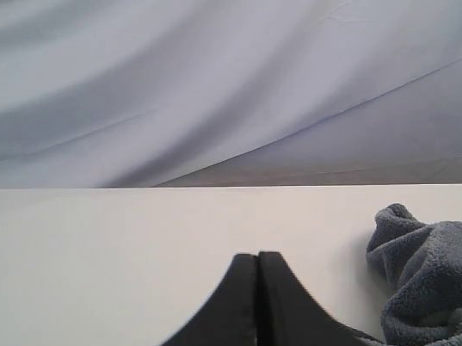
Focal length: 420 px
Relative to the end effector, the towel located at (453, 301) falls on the right.
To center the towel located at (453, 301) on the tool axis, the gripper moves 14.4 cm right and 11.5 cm down.
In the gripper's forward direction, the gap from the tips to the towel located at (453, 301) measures 16.2 cm.
